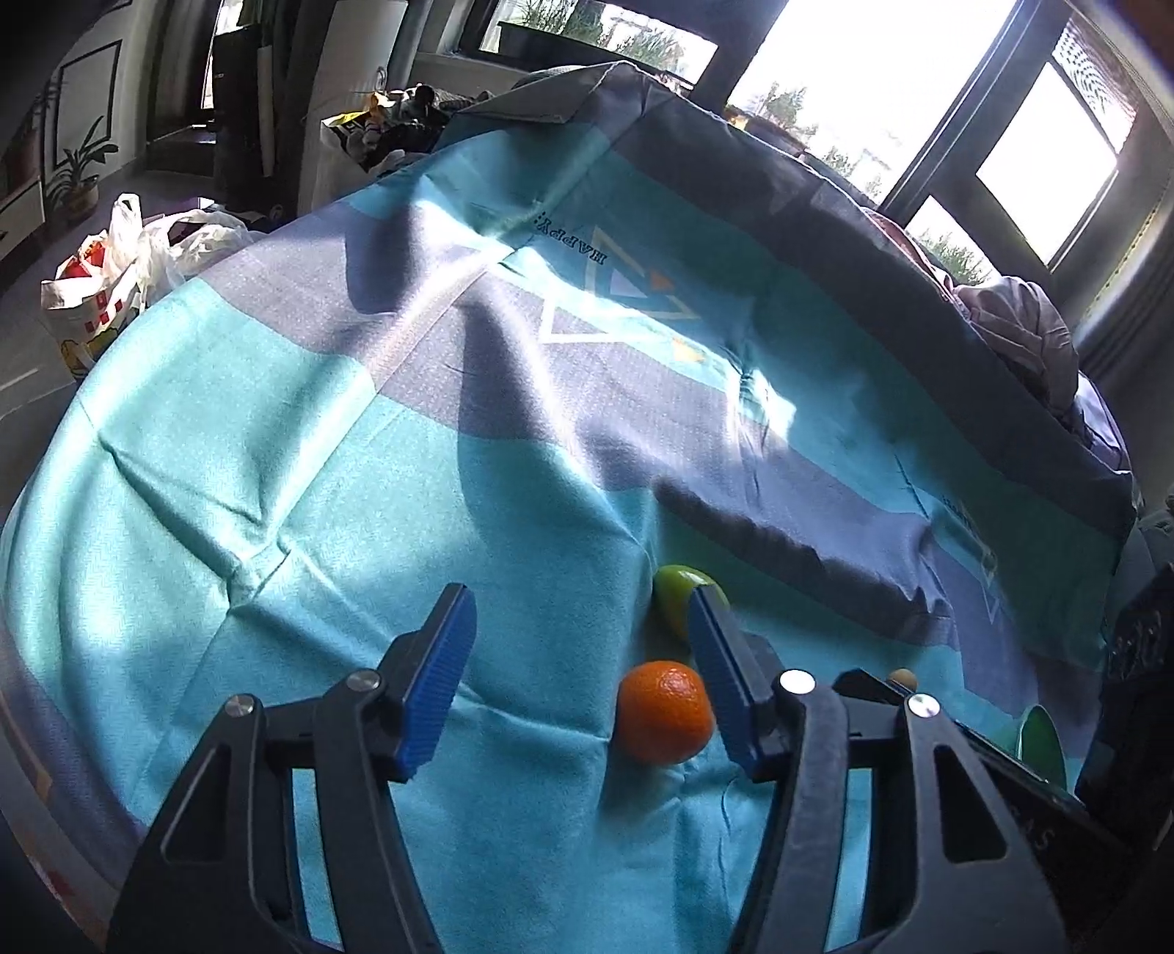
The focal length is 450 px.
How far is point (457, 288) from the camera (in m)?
0.29
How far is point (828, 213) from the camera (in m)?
0.42
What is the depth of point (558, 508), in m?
0.20
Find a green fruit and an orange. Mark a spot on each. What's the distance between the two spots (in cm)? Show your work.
Green fruit: at (675, 590), depth ≈ 20.5 cm
Orange: at (663, 710), depth ≈ 15.2 cm
Difference in the image plane ≈ 3.7 cm
Depth difference = 20.5 − 15.2 = 5.3 cm
Straight-line distance = √(difference in the image plane² + depth difference²) = √(3.7² + 5.3²) = 6.5 cm
